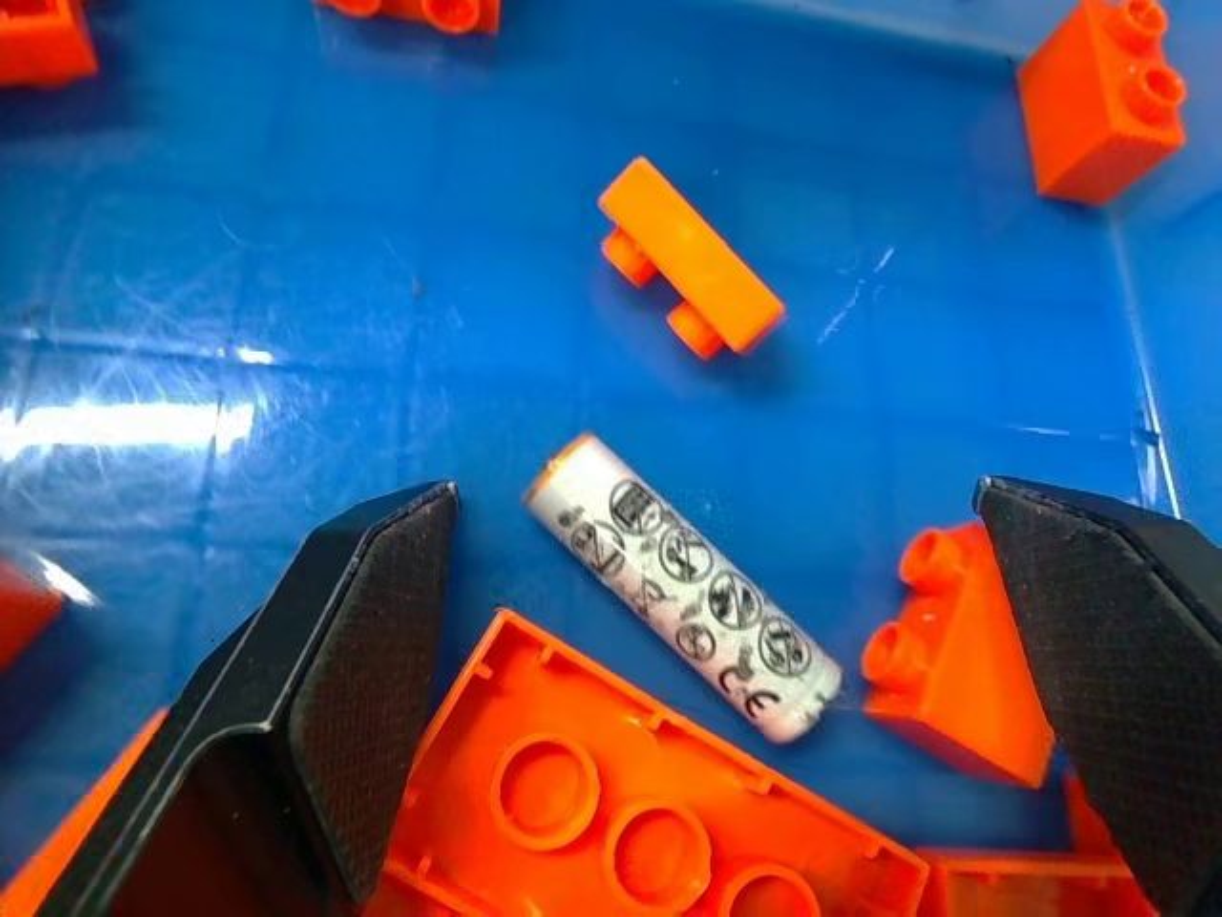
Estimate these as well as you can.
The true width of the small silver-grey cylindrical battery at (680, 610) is 0.014 m.
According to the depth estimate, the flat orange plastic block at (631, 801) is 0.094 m from the camera.
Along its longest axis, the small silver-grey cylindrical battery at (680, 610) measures 0.050 m.
